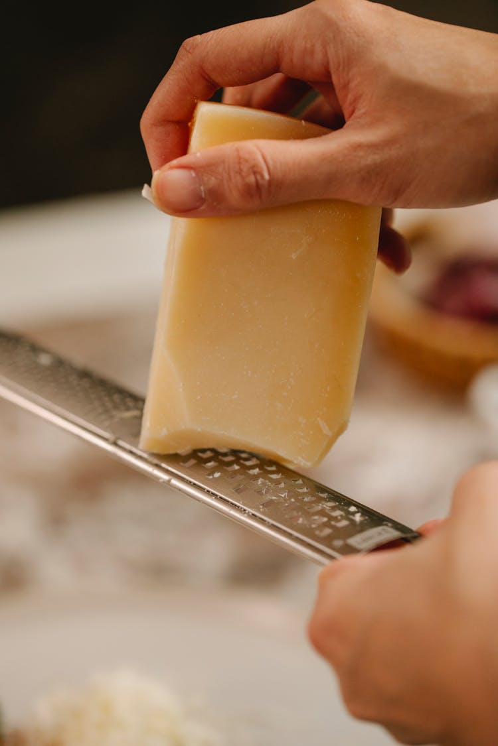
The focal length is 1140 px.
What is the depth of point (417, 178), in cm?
33.5
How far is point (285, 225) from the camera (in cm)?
34.5
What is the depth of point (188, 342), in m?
0.355
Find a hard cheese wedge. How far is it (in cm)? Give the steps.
Pixel: (260, 317)
Edge pixels: (240, 446), (290, 118)
Size in pixels = sqrt((290 - 240)^2 + (446 - 118)^2) = 332 px
True size: about 10.3 cm
Distance from the camera = focal length * true size / size in pixels = 1140 * 10.3 / 332 = 35.4 cm
